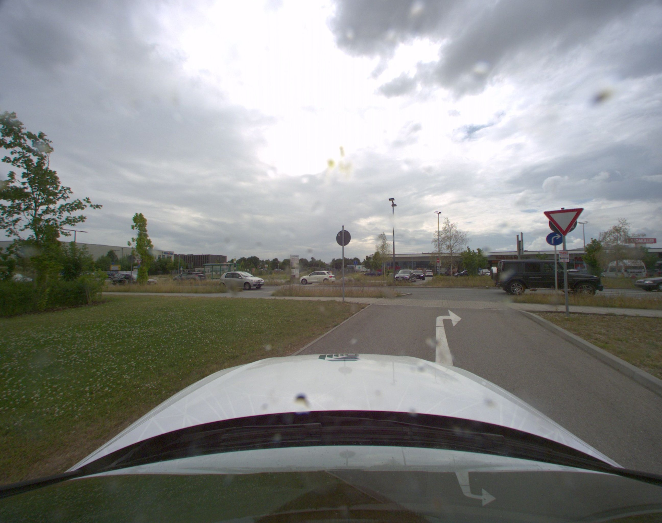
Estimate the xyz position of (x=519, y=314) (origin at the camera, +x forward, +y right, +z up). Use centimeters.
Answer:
(705, 525, -154)

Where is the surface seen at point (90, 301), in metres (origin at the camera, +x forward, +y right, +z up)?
(9.26, -9.18, -1.53)

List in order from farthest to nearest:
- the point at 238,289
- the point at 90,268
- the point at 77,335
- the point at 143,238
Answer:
1. the point at 143,238
2. the point at 238,289
3. the point at 90,268
4. the point at 77,335

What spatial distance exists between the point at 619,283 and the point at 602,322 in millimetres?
21687

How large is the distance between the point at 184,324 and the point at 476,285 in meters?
18.6

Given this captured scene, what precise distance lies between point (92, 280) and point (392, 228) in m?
18.5

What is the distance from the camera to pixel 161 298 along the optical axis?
1114 centimetres

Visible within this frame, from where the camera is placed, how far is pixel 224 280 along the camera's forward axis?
18.5 m

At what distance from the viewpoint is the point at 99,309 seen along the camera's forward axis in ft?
27.0

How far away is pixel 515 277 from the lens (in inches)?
543

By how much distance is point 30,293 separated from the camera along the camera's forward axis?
7798 mm

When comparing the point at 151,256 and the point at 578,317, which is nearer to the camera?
the point at 578,317

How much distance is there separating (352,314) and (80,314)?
818cm

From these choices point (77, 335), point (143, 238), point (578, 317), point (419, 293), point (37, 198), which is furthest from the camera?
point (143, 238)

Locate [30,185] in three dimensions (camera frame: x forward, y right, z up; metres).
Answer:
(8.87, -10.94, 2.65)

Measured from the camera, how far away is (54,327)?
227 inches

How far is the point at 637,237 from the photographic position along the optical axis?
23.7 metres

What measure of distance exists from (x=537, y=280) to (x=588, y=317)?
25.6 feet

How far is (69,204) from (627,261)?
41.0m

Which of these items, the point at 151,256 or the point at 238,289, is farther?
the point at 151,256

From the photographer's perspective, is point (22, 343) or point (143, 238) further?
point (143, 238)

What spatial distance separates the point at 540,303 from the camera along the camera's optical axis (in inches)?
385

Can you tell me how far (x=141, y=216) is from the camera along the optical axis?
64.1 ft
